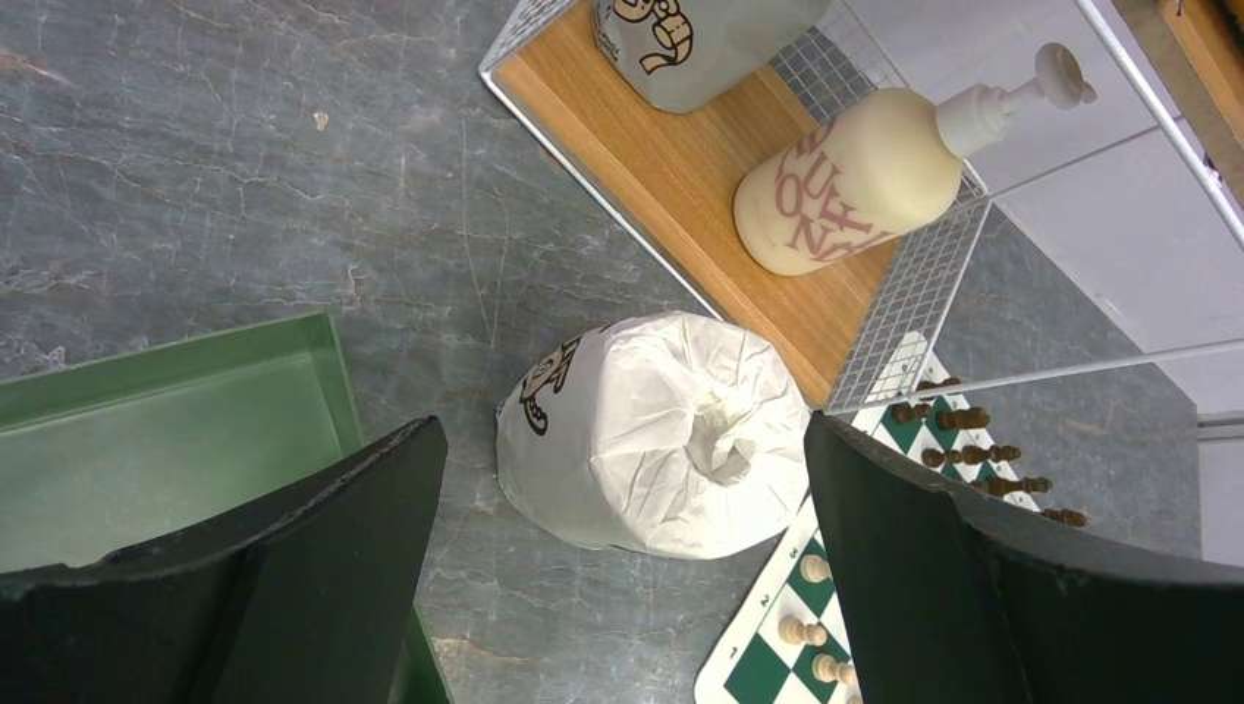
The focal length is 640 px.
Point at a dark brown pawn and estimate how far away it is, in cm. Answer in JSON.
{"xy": [970, 418], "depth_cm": 48.3}
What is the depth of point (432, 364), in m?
0.309
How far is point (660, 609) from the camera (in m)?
0.346
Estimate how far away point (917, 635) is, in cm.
9.3
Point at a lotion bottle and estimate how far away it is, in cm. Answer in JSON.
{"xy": [861, 184], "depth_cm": 32.9}
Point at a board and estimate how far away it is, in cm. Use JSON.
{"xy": [757, 668], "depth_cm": 37.0}
